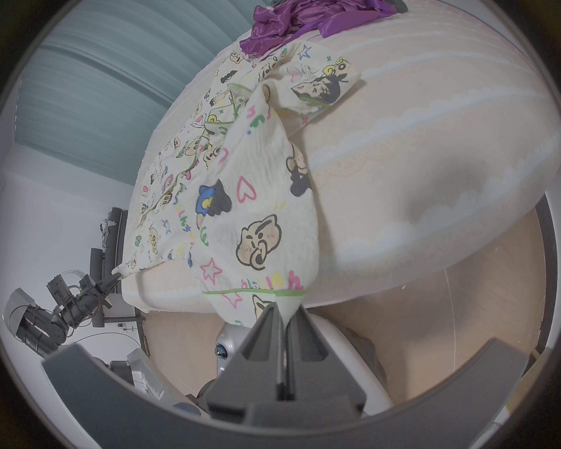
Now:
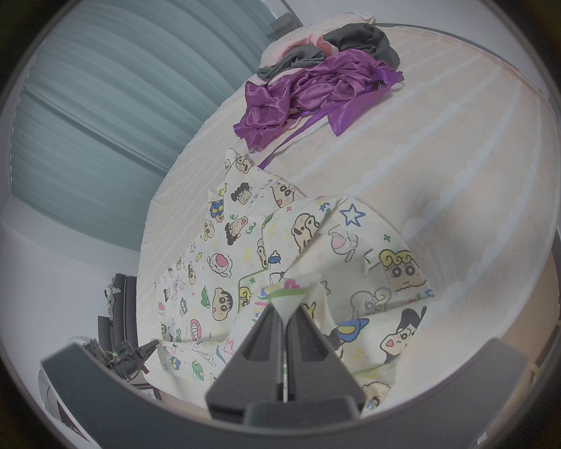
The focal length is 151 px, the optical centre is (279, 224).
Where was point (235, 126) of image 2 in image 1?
[241, 42]
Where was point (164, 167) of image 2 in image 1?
[170, 98]
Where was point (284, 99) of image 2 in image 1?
[285, 14]
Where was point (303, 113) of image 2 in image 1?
[301, 29]
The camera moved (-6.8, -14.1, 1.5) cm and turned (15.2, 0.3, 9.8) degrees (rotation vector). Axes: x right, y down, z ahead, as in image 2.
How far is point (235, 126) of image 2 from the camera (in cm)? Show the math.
Match in image 1: (241, 42)
Lens distortion: too large to triangulate
Estimated depth: about 34.9 cm
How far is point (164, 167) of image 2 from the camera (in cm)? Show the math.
Match in image 1: (170, 98)
Lens distortion: too large to triangulate
Estimated depth: about 127.9 cm
